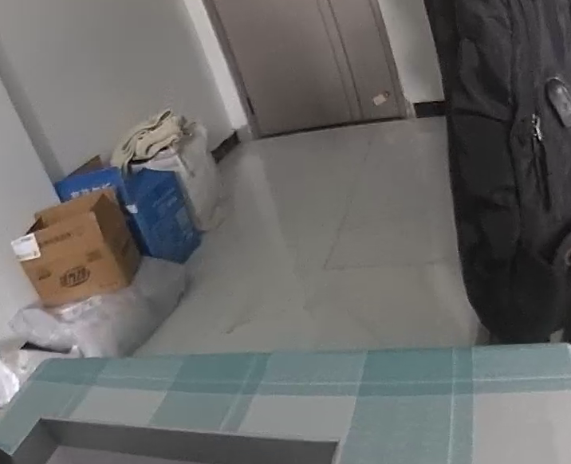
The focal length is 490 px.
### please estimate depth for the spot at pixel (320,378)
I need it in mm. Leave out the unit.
318

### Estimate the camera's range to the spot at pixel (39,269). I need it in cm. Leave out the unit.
115.3

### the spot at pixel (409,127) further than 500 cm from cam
No

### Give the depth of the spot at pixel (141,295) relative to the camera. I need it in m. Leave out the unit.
1.193

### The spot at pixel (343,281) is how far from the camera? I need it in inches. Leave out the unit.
48.5

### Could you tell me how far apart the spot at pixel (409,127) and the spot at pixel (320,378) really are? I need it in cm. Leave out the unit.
214.4

